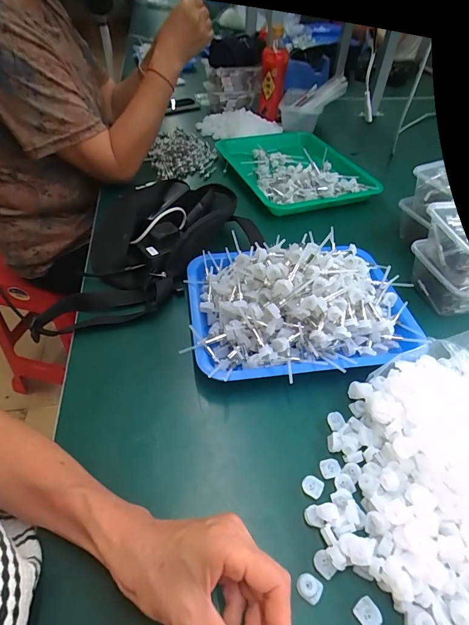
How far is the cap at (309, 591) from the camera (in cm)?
27.8
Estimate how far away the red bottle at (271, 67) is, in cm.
90.2
